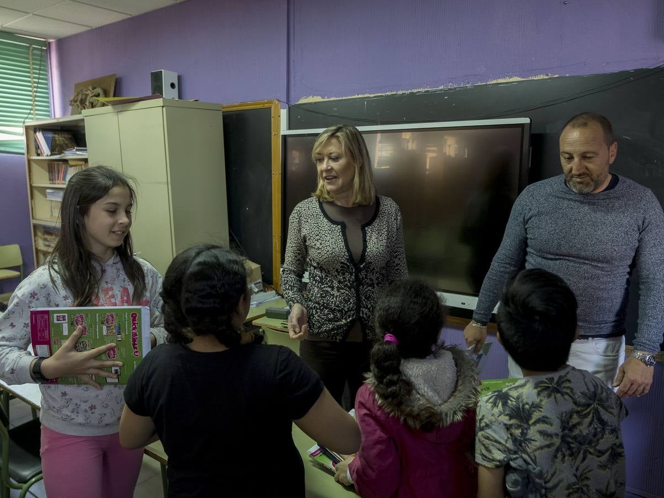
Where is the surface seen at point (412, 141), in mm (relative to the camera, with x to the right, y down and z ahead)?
(435, -577, 2475)

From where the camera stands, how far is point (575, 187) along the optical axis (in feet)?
5.57

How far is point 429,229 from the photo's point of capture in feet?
8.23

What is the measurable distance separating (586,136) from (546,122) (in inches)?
22.4

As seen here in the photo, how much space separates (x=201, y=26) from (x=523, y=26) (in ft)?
8.27

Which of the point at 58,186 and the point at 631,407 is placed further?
the point at 58,186

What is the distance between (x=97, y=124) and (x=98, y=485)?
314cm

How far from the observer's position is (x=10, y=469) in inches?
73.1

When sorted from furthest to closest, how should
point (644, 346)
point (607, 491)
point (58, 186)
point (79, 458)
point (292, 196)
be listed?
1. point (58, 186)
2. point (292, 196)
3. point (644, 346)
4. point (79, 458)
5. point (607, 491)

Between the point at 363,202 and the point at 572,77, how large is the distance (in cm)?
120

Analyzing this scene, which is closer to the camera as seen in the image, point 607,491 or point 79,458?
point 607,491

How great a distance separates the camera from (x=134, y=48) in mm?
4228

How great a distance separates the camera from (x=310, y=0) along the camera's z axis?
9.81ft

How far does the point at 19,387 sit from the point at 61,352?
3.52ft

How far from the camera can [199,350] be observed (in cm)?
98

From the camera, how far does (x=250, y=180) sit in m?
3.43

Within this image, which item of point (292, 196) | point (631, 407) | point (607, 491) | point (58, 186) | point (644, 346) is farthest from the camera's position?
point (58, 186)

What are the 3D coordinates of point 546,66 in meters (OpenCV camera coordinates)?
(1.02, -0.87, 2.17)

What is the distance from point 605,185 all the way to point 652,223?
8.1 inches

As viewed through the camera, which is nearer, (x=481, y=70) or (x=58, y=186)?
(x=481, y=70)

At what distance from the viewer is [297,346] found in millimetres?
2904

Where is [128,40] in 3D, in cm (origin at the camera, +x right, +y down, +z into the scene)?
(-186, -191, 426)

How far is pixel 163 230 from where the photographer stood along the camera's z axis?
3.32 metres
